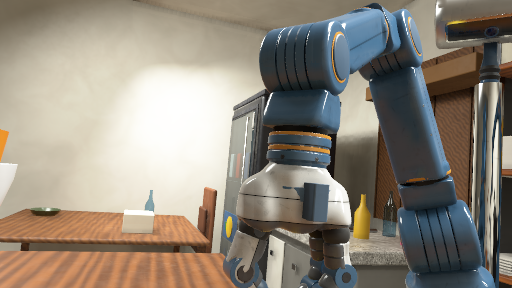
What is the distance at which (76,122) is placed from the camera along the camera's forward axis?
12.008 feet

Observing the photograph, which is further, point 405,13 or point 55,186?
point 55,186

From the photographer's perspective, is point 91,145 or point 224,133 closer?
point 91,145

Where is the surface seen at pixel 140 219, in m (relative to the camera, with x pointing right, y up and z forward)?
(-0.857, -0.560, 2.644)

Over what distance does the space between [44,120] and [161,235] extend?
192.1 cm

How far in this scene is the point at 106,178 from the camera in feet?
12.220

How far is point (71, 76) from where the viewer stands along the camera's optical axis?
144.40 inches

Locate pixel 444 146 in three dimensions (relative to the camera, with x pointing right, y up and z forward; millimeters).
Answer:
(1487, -20, 2810)

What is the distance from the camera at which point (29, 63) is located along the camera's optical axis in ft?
11.646

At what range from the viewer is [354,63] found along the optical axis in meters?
0.380

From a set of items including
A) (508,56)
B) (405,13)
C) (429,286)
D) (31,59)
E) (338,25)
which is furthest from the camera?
(31,59)

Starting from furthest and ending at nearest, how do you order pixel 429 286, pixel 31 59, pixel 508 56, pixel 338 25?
pixel 31 59 > pixel 508 56 > pixel 429 286 > pixel 338 25

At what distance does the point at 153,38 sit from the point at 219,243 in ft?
7.954

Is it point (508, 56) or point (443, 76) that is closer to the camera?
point (508, 56)

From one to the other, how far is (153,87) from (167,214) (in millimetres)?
1406

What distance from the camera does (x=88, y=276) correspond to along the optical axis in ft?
3.406

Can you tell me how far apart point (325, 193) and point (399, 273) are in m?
1.924

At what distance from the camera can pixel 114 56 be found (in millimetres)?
3815

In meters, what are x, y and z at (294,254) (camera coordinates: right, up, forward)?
(0.272, -0.779, 2.513)

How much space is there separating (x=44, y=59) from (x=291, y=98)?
400.2 cm

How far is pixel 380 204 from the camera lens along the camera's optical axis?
3446mm

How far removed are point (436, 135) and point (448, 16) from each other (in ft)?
0.944

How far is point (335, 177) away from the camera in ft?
14.327
